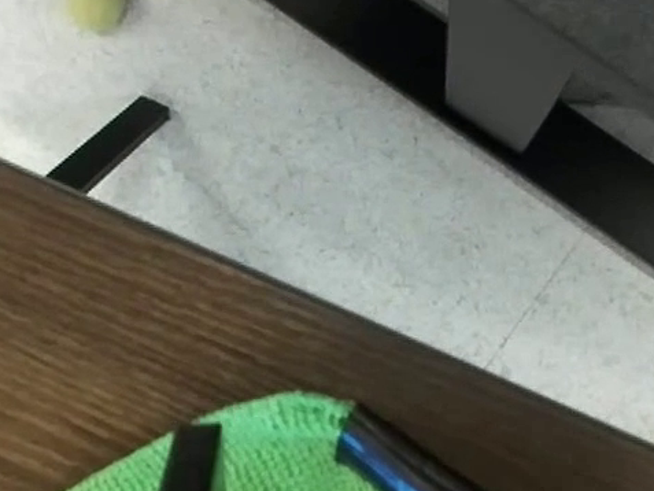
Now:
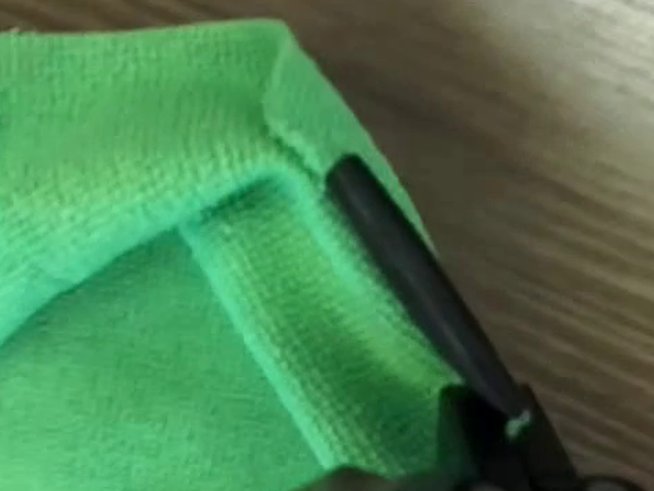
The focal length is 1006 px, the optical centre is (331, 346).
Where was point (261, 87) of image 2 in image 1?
out of view
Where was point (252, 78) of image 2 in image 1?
out of view
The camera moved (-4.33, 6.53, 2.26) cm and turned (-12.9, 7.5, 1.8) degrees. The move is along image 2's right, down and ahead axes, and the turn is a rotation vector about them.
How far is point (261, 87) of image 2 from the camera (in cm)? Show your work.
Match in image 1: out of view, so can't triangulate
Depth by eye ≈ 18.0 cm
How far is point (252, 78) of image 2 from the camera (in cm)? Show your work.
Match in image 1: out of view, so can't triangulate
Depth by eye ≈ 18.1 cm
